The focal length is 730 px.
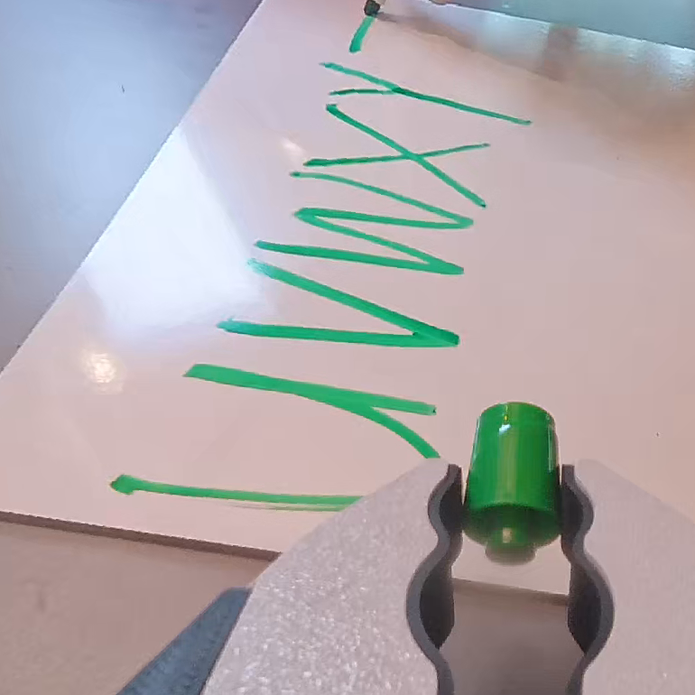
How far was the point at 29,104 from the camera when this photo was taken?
333mm

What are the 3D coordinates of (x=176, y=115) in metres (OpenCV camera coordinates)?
(-0.058, -0.082, 0.330)

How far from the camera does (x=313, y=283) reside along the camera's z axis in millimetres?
254

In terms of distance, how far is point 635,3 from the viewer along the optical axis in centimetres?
42.6

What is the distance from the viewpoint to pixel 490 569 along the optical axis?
0.562 ft

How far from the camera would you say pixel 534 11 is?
0.414 metres

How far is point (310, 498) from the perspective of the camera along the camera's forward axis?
191 millimetres

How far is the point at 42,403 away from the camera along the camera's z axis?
21.9cm

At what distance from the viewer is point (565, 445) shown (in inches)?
7.86

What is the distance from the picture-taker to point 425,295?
0.249 meters

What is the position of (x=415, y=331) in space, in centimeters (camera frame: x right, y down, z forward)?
(2.4, -0.3, 23.7)
